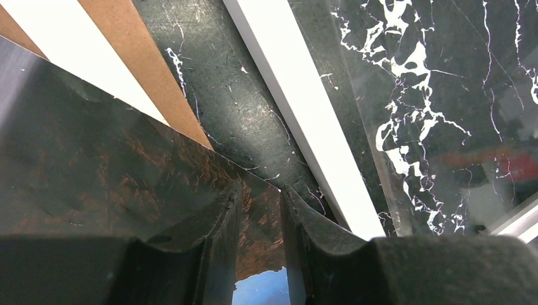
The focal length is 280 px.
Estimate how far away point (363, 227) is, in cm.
18.1
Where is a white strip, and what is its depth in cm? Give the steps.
Location: (56, 23)
Edge pixels: (71, 72), (107, 41)
Span in the image = sqrt((107 - 71)^2 + (72 - 41)^2) = 48 px
True span: about 2.2 cm
Depth = focal length * true span / span in the image = 280 * 2.2 / 48 = 12.8 cm
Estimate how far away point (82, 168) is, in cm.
13.8
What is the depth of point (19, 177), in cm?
13.1
